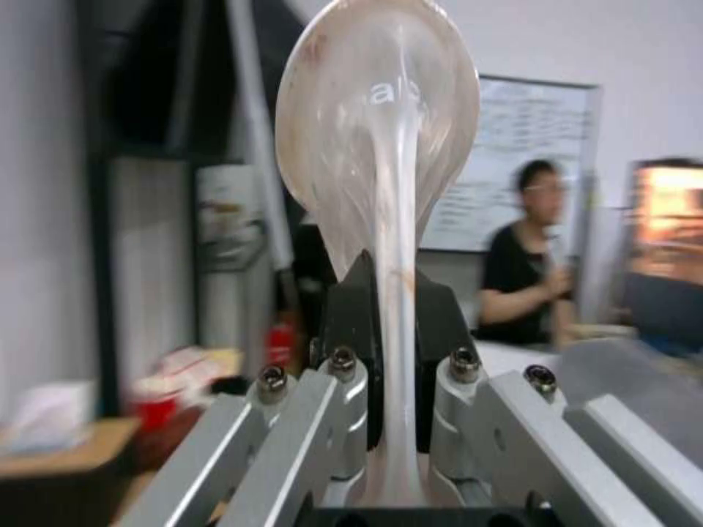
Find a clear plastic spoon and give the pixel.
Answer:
(381, 139)

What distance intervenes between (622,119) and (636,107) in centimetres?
11.1

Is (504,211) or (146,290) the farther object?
(504,211)

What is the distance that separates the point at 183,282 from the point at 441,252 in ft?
5.976

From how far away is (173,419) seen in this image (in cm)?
92.8

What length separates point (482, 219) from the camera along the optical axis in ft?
8.210

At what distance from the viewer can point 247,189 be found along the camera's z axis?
2.358 m

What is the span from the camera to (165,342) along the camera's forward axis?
1082 millimetres

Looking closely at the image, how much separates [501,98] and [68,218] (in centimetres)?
242.5

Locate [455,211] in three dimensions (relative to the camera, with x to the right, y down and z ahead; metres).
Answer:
(0.712, -0.280, 2.475)

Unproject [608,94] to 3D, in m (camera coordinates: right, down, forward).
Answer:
(1.778, -0.895, 2.451)

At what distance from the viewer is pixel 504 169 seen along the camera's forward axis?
2.458m

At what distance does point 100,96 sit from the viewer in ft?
2.063

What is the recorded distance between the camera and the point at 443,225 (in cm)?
248.4

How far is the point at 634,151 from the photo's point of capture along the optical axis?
2500 millimetres

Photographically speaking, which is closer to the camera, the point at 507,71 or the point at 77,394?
the point at 77,394

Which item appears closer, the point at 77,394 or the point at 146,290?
the point at 77,394

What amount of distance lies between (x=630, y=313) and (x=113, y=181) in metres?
1.313
